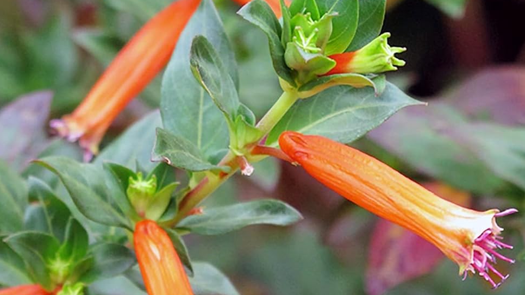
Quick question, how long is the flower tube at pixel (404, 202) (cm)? 2.7 cm
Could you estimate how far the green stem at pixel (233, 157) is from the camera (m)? 0.154 m
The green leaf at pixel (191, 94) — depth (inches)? 6.3 in
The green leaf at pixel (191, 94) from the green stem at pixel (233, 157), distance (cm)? 1.1 cm
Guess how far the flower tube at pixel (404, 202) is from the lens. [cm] 15.1 cm
